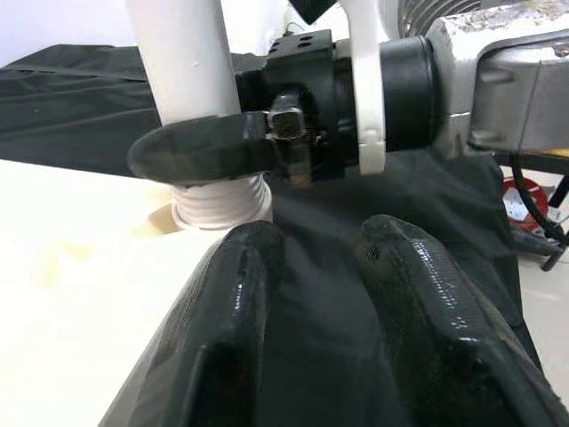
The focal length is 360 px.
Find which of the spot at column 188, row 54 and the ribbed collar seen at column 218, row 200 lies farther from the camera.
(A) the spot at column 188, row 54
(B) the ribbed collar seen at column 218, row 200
(B)
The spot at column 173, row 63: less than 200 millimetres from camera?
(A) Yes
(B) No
(A)
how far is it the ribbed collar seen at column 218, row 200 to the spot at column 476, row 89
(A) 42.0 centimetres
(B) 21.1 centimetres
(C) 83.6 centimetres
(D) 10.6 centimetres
(D)
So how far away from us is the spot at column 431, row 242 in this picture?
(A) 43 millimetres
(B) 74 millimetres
(B)
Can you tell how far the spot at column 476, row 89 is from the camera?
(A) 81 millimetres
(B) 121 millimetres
(B)
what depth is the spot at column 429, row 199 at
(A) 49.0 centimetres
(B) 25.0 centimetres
(B)
